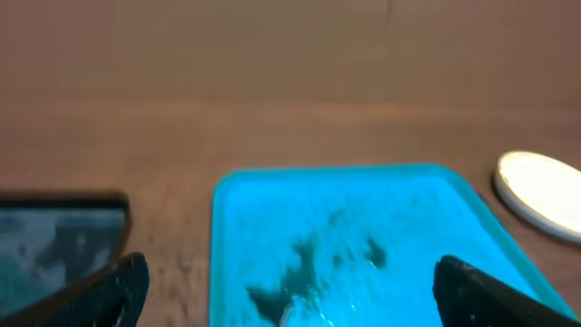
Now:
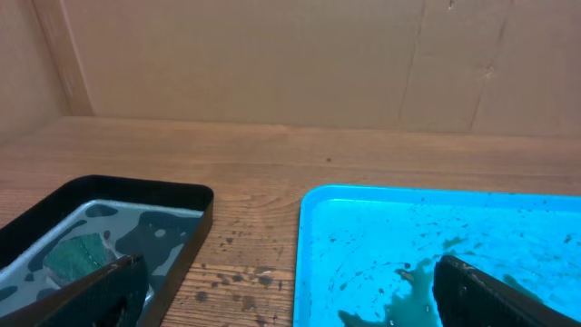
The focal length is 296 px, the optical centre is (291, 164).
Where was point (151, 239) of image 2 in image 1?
[72, 248]
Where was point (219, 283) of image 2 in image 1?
hidden
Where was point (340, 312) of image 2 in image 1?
[247, 287]
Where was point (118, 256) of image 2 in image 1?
[41, 272]
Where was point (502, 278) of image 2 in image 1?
[366, 241]
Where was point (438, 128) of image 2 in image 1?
[338, 99]
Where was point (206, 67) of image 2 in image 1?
[99, 44]
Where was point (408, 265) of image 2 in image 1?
[300, 240]
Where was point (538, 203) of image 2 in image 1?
[400, 173]
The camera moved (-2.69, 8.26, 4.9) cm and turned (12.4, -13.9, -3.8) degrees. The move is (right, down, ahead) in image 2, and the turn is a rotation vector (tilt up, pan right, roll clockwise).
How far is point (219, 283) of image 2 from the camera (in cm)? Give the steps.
In image 1: hidden, so can't triangulate
Depth by eye ≈ 28.1 cm
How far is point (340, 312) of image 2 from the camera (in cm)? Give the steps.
In image 1: (247, 287)
Lens distortion: small
Without the rotation = (247, 287) rotated by (-12.4, 13.9, 3.8) degrees = (307, 368)
Disparity in y = 368 - 312 = 56 px
Pixels from centre = 368 - 164 = 204 px
Depth = (focal length · move down - pixels from centre · move ahead) / disparity = (296 · 8.26 - 204 · 4.9) / 56 = (2444.96 - 999.6) / 56 = 1445.36 / 56 = 25.8 cm
